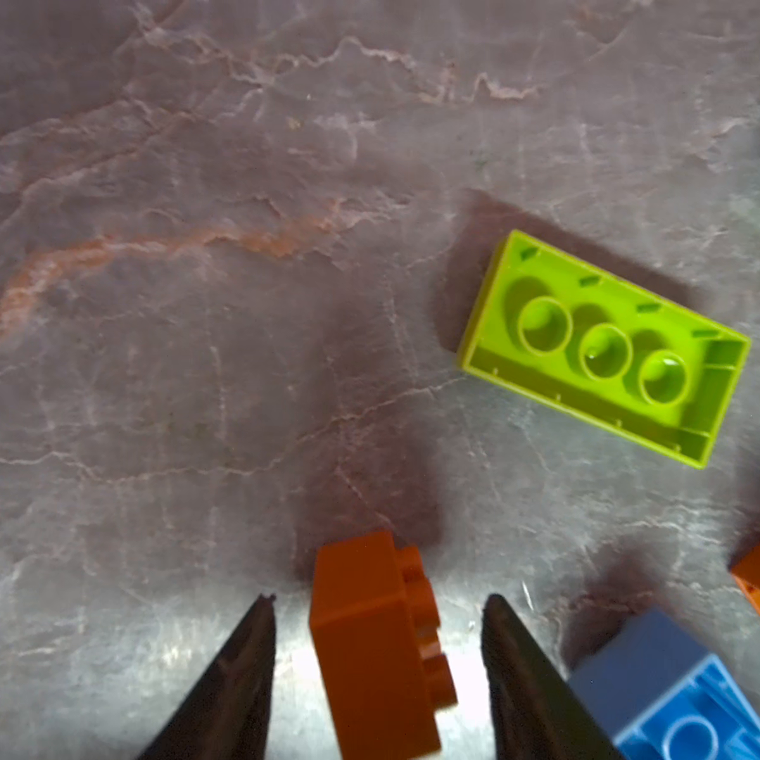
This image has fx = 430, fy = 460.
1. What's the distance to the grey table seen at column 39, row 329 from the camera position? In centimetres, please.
10.3 centimetres
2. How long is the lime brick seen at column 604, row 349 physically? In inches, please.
2.6 inches
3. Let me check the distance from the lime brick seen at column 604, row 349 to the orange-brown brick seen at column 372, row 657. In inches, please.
3.4 inches
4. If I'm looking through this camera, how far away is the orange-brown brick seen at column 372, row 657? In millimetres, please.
86 millimetres
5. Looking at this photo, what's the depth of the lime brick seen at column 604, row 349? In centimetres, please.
10.7 centimetres
